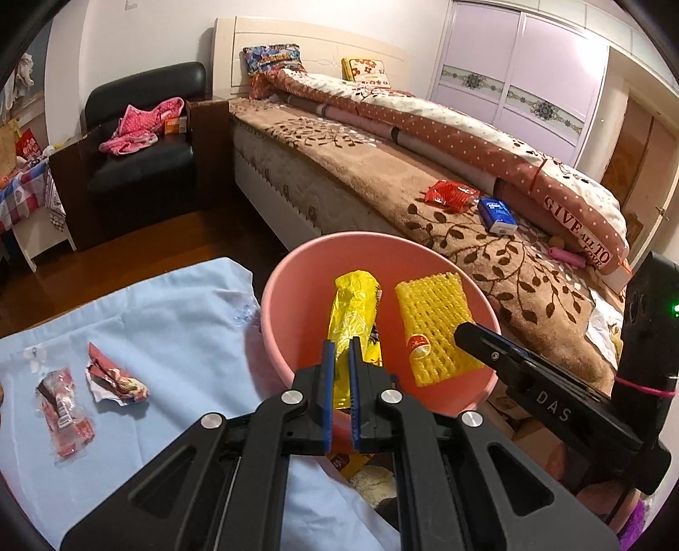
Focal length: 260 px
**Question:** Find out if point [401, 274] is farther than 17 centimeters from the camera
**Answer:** yes

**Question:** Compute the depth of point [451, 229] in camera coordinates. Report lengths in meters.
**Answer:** approximately 0.386 meters

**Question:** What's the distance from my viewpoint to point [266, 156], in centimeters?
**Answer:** approximately 79.7 centimeters

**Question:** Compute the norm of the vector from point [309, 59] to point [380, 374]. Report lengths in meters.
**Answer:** approximately 2.009 meters

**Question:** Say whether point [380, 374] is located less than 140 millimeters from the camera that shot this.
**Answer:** yes

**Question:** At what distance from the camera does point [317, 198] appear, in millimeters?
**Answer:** approximately 625 millimeters

